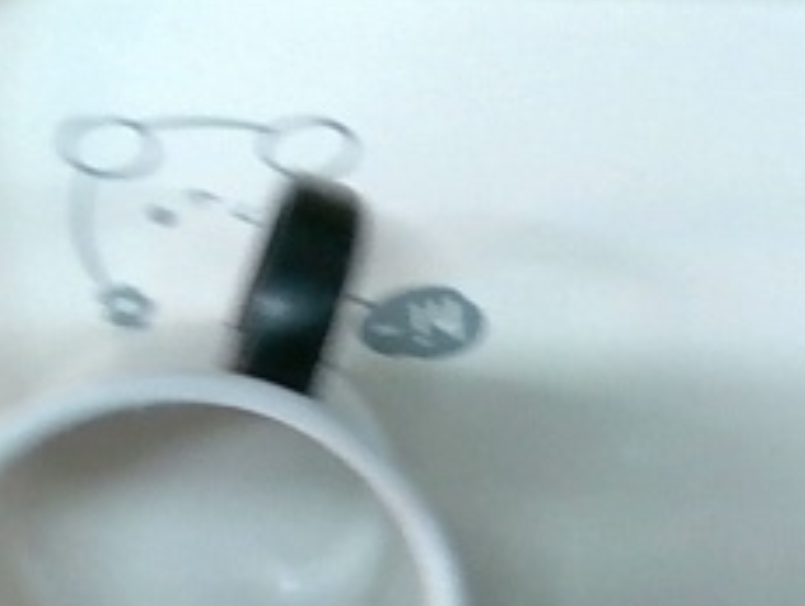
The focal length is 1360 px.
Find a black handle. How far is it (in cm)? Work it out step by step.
Position in the image: (295, 295)
Edge pixels: (257, 267), (340, 295)
Apparent size = √((340 − 257)² + (295 − 267)²) = 88 px
True size ≈ 1.4 cm
Distance = focal length × true size / apparent size = 1360 × 1.4 / 88 = 21.6 cm
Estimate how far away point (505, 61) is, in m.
0.288
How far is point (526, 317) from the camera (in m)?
0.303
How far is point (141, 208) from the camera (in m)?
0.284
